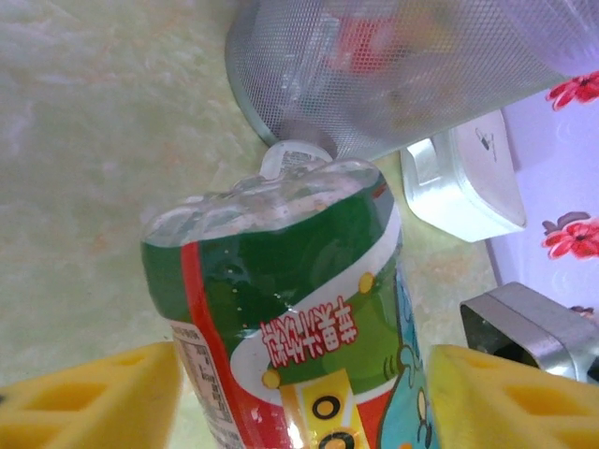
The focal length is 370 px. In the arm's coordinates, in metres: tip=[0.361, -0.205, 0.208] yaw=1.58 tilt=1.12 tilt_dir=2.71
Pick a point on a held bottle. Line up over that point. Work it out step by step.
Held bottle: pixel (290, 309)
Spot straight below the gripper: (303, 339)
Offset right in the image: about -0.015 m
Offset up in the image: about 0.003 m
Image right, in the arm's axes = (cos(yaw), sin(yaw)) = (cos(1.58), sin(1.58)) = (-0.009, 1.000)
Image up, in the arm's axes = (-sin(yaw), cos(yaw)) = (-1.000, -0.009)
Move = offset right * image right + offset up * image up = -0.015 * (-0.009, 1.000) + 0.003 * (-1.000, -0.009) = (-0.003, -0.015) m
Target = tip + move = (0.361, -0.205) + (-0.003, -0.015) = (0.358, -0.220) m
Distance to move = sqrt((-0.003)^2 + (-0.015)^2) = 0.015 m
Lined up before moving (within 0.02 m)? 0.015 < 0.02, so yes
